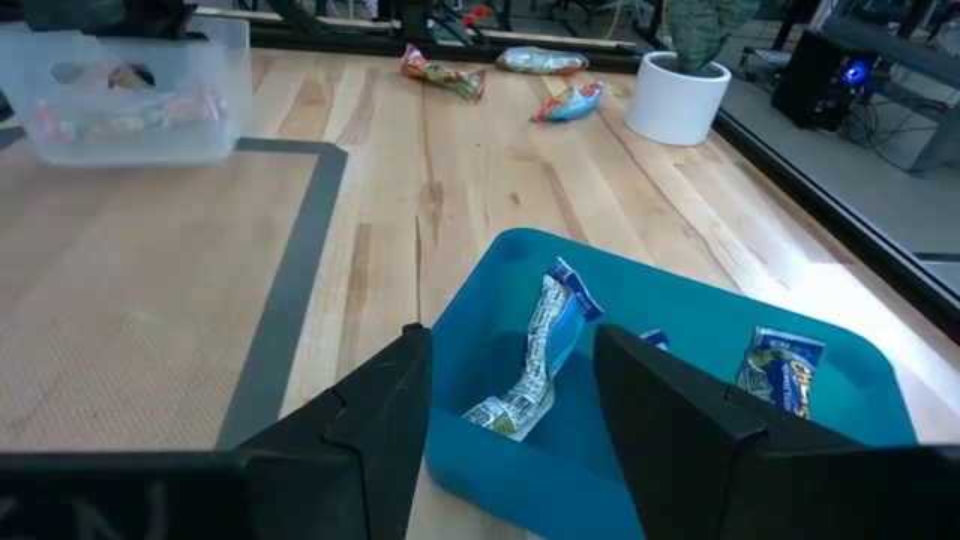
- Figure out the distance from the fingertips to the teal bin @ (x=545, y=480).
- The Euclidean distance from the gripper fingertips to the teal bin @ (x=545, y=480) is 3.5 inches.
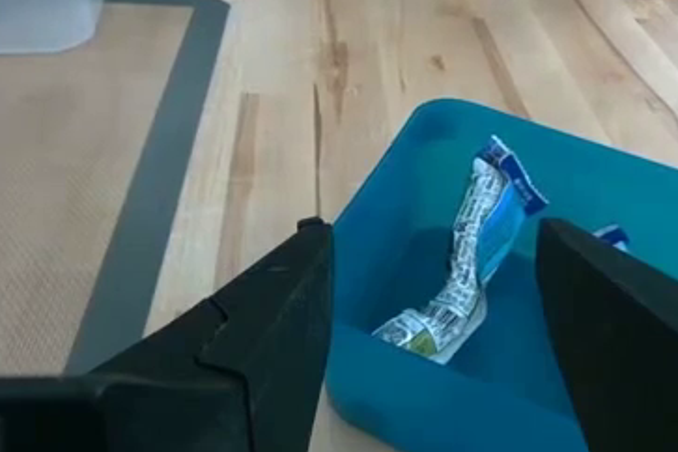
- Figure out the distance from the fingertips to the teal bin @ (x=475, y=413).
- The Euclidean distance from the gripper fingertips to the teal bin @ (x=475, y=413) is 3.5 inches.
